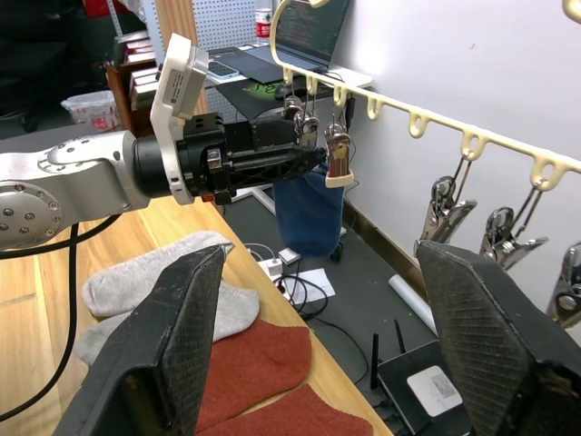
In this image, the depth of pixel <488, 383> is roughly 2.7 inches.
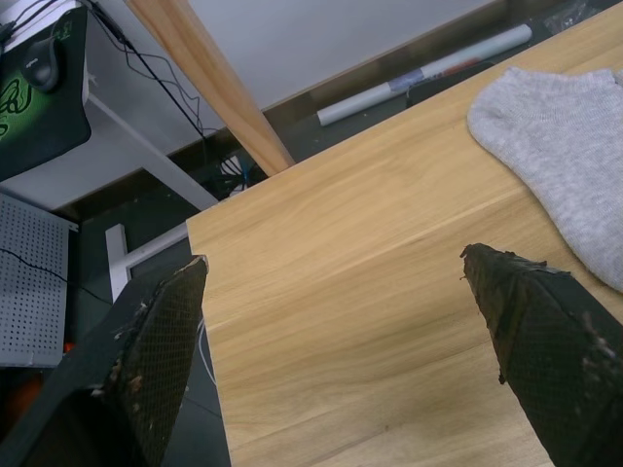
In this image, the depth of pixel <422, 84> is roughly 42.6 inches.
